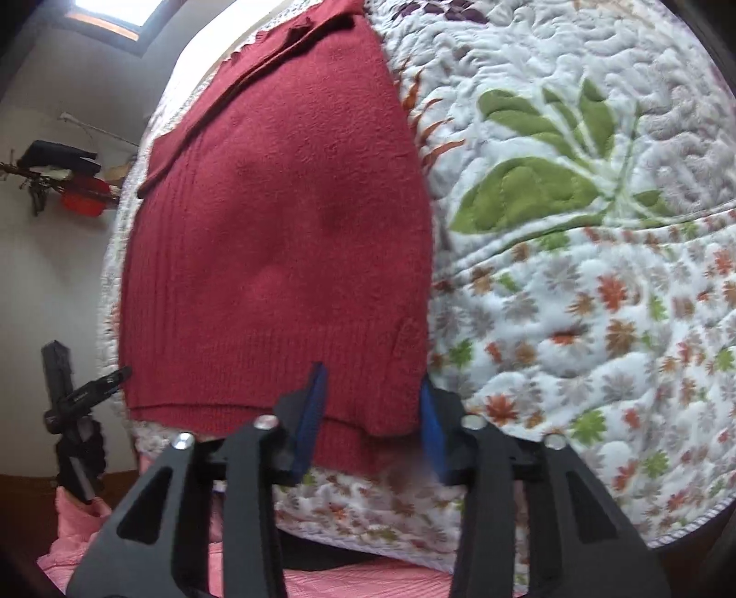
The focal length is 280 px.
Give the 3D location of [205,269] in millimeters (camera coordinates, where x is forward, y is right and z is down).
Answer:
(219, -146, -29)

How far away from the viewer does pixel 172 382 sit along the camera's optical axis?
0.735ft

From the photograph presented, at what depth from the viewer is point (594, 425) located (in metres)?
0.067

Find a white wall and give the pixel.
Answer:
[55, 258]

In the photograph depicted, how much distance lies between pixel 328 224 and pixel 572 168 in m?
0.131

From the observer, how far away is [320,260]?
0.158m

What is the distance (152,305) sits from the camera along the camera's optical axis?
268 millimetres

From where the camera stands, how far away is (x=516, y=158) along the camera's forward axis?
0.323 feet

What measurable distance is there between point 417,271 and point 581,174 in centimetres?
8.6

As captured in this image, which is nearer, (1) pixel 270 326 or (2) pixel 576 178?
(2) pixel 576 178

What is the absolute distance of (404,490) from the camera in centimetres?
11.1

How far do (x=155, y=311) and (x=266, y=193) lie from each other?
211 millimetres

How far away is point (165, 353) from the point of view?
0.242 m

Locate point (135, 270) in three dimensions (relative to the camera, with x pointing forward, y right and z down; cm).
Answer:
(31.6, -35.7, -4.8)

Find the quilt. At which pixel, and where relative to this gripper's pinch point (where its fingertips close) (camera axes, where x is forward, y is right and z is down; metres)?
[575,285], offset (-0.050, 0.070, -0.042)

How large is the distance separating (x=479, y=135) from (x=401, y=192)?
0.166 feet

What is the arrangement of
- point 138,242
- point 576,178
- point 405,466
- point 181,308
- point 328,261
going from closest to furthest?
point 576,178 → point 405,466 → point 328,261 → point 181,308 → point 138,242

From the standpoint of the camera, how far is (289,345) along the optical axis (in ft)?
0.521

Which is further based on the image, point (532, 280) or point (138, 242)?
point (138, 242)
